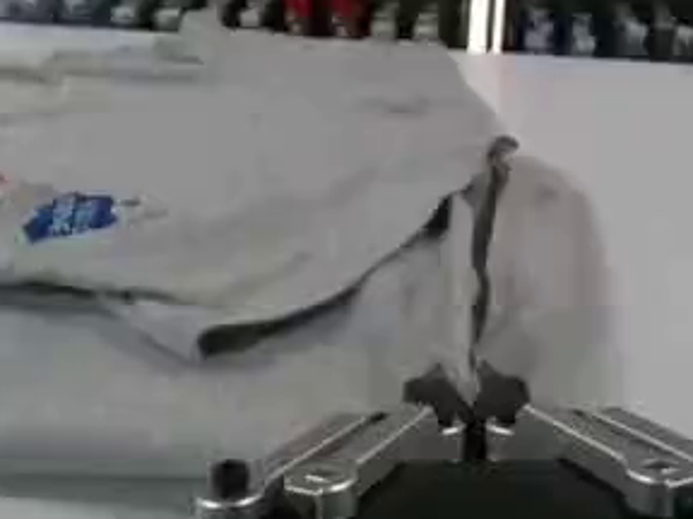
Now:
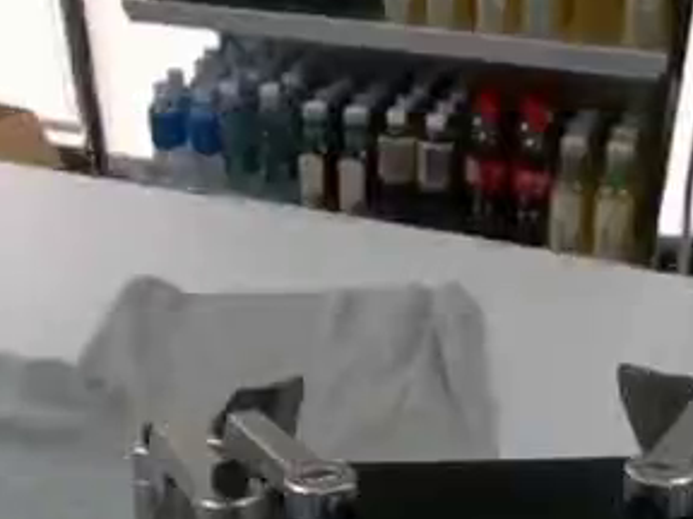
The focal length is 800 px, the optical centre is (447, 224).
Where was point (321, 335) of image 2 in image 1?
[227, 100]
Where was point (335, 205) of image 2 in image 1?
hidden
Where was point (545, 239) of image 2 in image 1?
hidden
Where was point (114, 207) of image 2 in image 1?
out of view
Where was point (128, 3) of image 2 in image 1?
out of view
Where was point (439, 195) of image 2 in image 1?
hidden
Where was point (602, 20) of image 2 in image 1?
out of view
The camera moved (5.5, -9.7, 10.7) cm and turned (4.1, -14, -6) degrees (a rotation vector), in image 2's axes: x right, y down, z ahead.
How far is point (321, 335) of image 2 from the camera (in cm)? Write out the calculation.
In image 1: (227, 100)
Lens distortion: small
Without the rotation = (227, 100) rotated by (-4.1, 14, 6) degrees = (439, 150)
Shift in y = 150 - 335 = -185 px
Pixels from centre = 150 - 224 = -74 px
Depth = (focal length × move down - pixels from centre × move ahead) / shift = (800 × (-9.7) - (-74) × 10.7) / (-185) = (-7760 - (-791.8)) / (-185) = -6968.2 / (-185) = 37.7 cm
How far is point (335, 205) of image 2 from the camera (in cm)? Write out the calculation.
In image 1: hidden, so can't triangulate
Depth ≈ 136.7 cm
